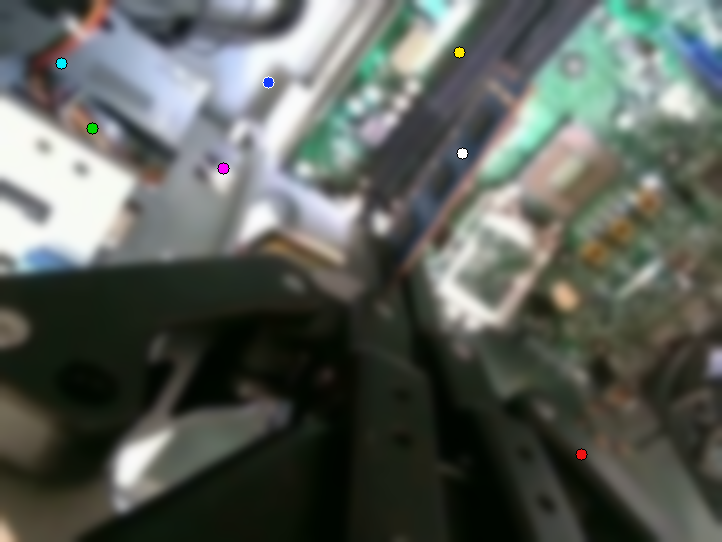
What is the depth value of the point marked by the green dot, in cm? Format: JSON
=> {"result_cm": 28.1}
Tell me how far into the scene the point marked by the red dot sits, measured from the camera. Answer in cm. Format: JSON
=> {"result_cm": 10.4}
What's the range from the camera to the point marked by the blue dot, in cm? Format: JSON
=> {"result_cm": 30.1}
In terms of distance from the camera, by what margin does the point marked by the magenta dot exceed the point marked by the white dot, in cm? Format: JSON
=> {"result_cm": 13.3}
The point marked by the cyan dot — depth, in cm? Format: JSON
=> {"result_cm": 24.2}
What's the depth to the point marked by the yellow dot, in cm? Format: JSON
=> {"result_cm": 27.6}
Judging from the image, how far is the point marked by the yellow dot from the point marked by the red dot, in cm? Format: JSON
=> {"result_cm": 21.7}
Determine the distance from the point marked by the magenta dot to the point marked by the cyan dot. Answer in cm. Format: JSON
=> {"result_cm": 7.5}
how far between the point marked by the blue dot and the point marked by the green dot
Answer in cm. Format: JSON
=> {"result_cm": 8.6}
